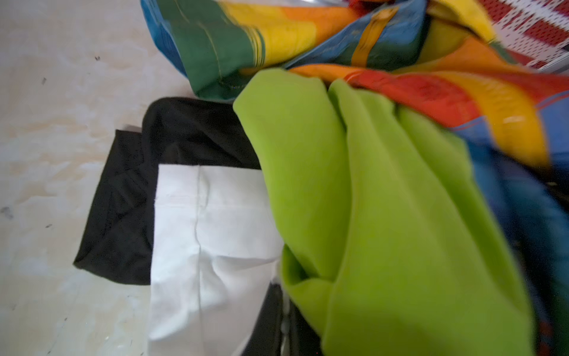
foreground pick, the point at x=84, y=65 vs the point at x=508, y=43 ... the point at x=84, y=65
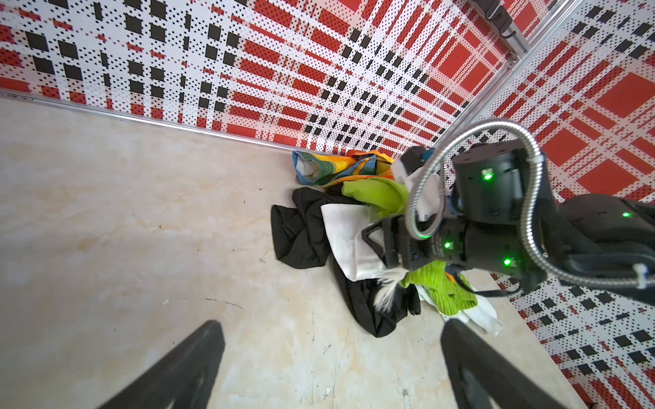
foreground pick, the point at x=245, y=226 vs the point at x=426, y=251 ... the point at x=426, y=251
